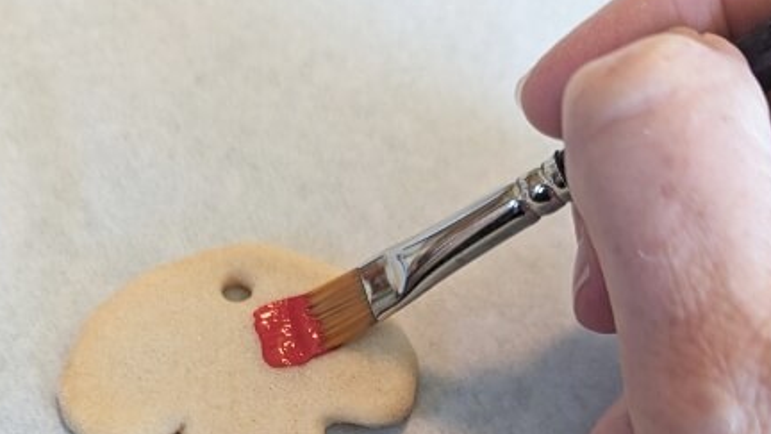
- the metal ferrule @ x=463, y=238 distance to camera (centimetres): 27.9
